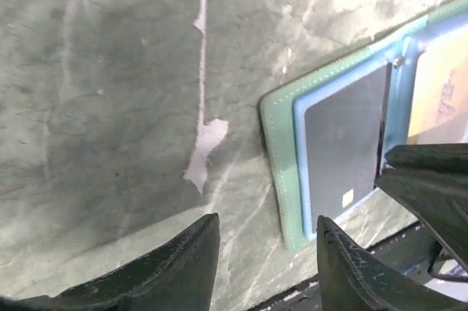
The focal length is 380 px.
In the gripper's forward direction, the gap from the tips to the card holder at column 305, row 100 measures 4cm.
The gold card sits 13cm from the gripper's fingertips.
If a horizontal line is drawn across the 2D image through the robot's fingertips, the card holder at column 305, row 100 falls above it.
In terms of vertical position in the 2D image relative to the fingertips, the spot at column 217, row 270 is further down.
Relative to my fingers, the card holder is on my right.
